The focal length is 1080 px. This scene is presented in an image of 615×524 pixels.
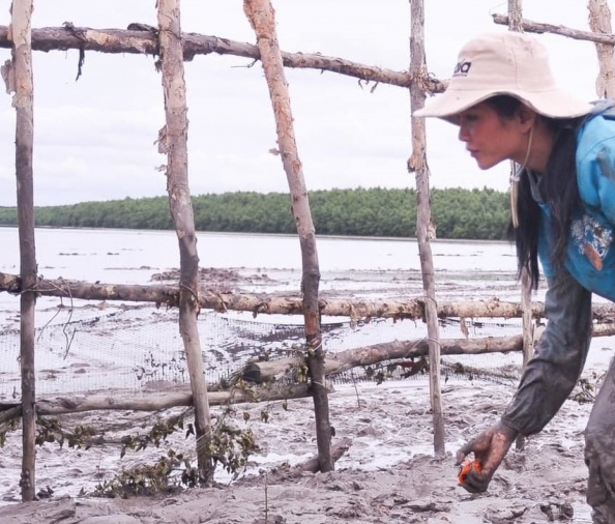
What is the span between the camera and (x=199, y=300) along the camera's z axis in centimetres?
548

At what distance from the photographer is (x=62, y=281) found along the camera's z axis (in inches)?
206

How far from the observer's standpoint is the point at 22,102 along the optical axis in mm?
5045

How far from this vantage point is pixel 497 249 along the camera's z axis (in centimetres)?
3561

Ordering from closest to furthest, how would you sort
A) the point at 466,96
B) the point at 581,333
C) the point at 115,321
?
the point at 466,96
the point at 581,333
the point at 115,321

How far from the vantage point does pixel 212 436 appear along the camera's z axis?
18.0 feet

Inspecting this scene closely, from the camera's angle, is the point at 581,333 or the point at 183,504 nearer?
the point at 581,333

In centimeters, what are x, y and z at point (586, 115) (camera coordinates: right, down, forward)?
(79, -41, 303)

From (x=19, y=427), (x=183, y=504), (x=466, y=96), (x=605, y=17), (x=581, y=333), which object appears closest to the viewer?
(x=466, y=96)

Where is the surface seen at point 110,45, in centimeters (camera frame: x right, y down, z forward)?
(-95, -105, 522)

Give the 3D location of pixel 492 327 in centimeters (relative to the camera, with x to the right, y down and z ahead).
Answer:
(195, 69, 1139)

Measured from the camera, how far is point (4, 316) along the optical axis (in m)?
13.1

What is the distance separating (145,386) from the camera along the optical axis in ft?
26.6

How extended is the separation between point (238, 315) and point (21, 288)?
8907 millimetres

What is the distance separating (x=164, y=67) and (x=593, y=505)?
303 centimetres

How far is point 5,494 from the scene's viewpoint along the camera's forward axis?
214 inches

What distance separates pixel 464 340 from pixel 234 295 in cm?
172

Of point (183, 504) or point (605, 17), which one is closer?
point (183, 504)

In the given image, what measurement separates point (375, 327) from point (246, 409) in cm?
563

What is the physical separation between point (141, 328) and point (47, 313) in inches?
117

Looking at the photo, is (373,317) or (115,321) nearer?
(373,317)

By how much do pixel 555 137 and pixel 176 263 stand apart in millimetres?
20027

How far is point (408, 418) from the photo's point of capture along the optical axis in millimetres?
7397
